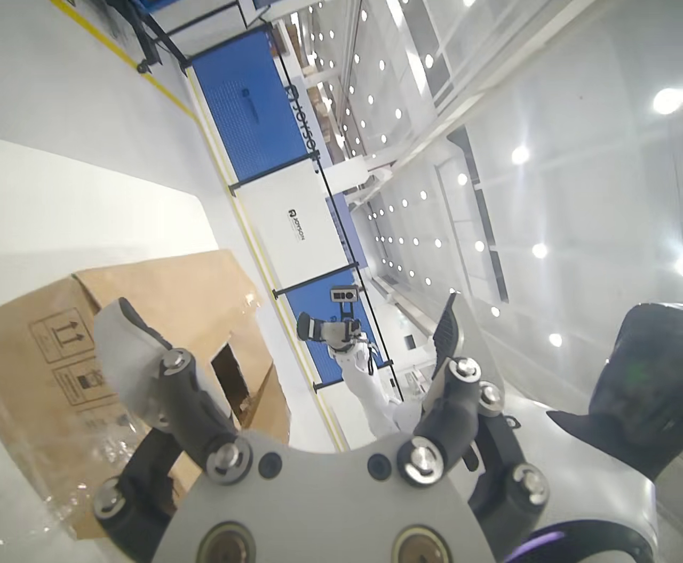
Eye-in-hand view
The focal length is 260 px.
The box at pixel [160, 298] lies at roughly 0.24 m from the camera.
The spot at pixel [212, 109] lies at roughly 2.86 m from the camera.
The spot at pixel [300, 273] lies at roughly 3.22 m from the camera.
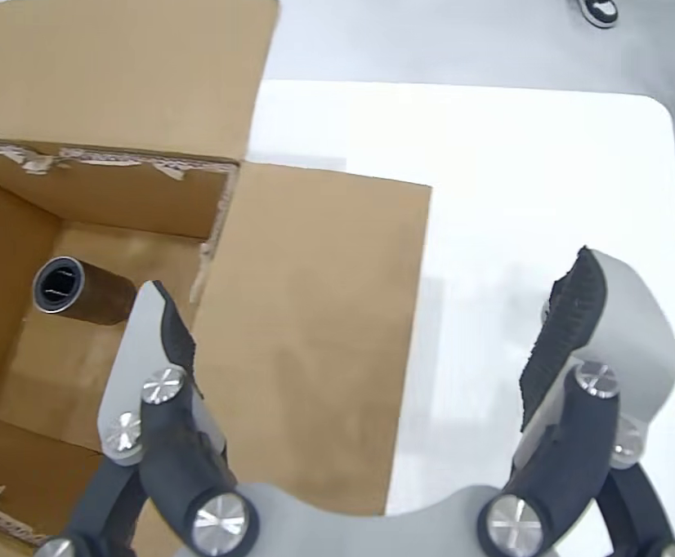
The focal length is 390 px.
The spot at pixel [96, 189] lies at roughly 0.34 m from the camera.
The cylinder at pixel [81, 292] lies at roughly 0.35 m from the camera.
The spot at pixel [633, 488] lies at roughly 0.07 m from the camera.
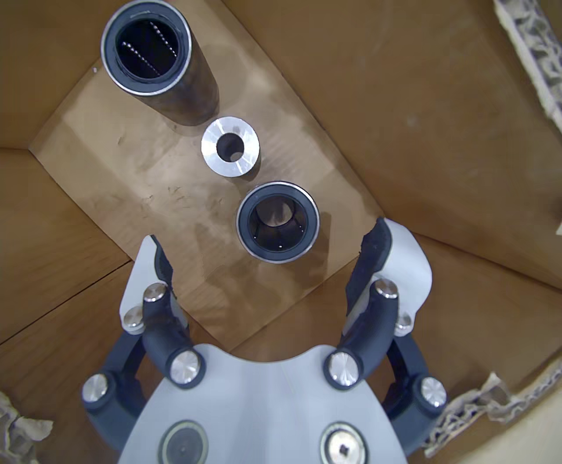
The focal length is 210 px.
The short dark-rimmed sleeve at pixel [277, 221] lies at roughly 0.19 m from the camera.
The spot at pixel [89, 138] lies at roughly 0.18 m from the camera.
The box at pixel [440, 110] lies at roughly 0.07 m from the camera.
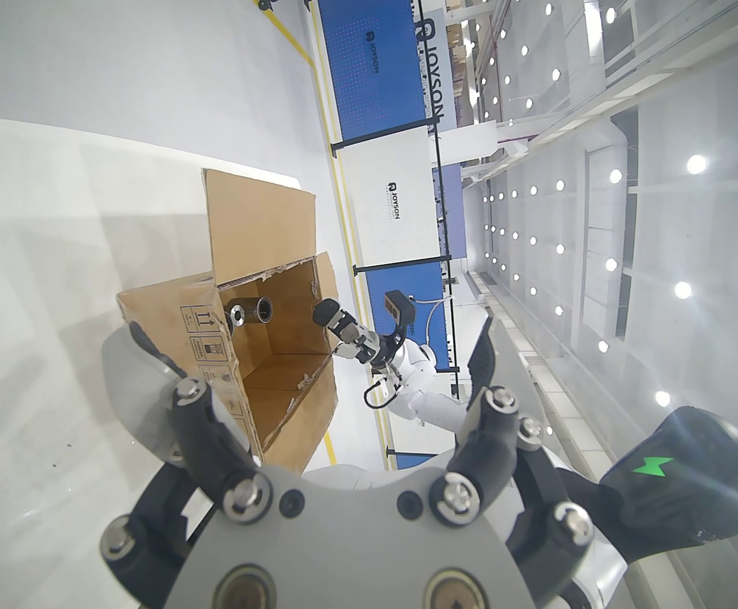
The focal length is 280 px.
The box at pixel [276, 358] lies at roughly 0.66 m from the camera.
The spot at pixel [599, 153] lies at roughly 4.27 m from the camera.
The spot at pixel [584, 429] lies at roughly 4.58 m from the camera.
